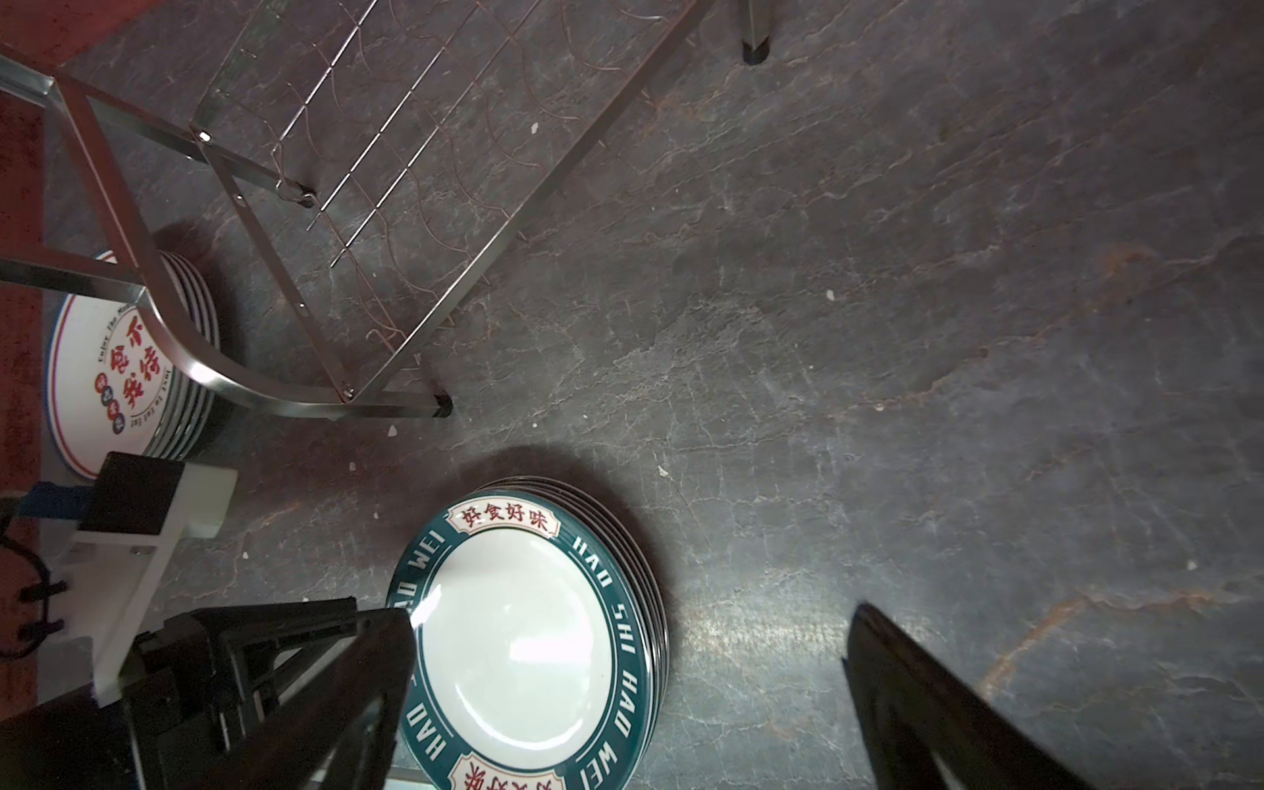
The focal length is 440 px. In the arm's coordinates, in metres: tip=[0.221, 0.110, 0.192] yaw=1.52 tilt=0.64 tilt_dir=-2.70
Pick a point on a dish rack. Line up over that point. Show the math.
Dish rack: pixel (436, 108)
Spot straight below the gripper: (727, 506)
Offset right in the picture ≈ -0.222 m
Offset up in the picture ≈ 0.281 m
Picture right, in the arm's axes = (cos(yaw), sin(yaw)) = (cos(1.52), sin(1.52)) = (0.051, 0.999)
Picture up, in the arm's axes = (-sin(yaw), cos(yaw)) = (-0.999, 0.051)
Move = offset right × picture right + offset up × picture up = -0.222 × (0.051, 0.999) + 0.281 × (-0.999, 0.051) = (-0.292, -0.207) m
New position = tip + move = (0.221, 0.110) + (-0.292, -0.207) = (-0.071, -0.097) m
Length of the move = √((-0.292)² + (-0.207)²) = 0.358 m
Lined up before the move (within 0.02 m)? 0.358 ≥ 0.02, so no
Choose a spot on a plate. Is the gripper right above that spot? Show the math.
Plate: pixel (528, 703)
Spot straight below the gripper: (727, 506)
Offset right in the picture ≈ -0.125 m
Offset up in the picture ≈ -0.121 m
Picture right, in the arm's axes = (cos(yaw), sin(yaw)) = (cos(1.52), sin(1.52)) = (0.051, 0.999)
Picture up, in the arm's axes = (-sin(yaw), cos(yaw)) = (-0.999, 0.051)
Move = offset right × picture right + offset up × picture up = -0.125 × (0.051, 0.999) + (-0.121) × (-0.999, 0.051) = (0.115, -0.131) m
New position = tip + move = (0.221, 0.110) + (0.115, -0.131) = (0.336, -0.021) m
Length of the move = √(0.115² + (-0.131)²) = 0.174 m
Lined up (within 0.02 m)? 0.174 ≥ 0.02, so no
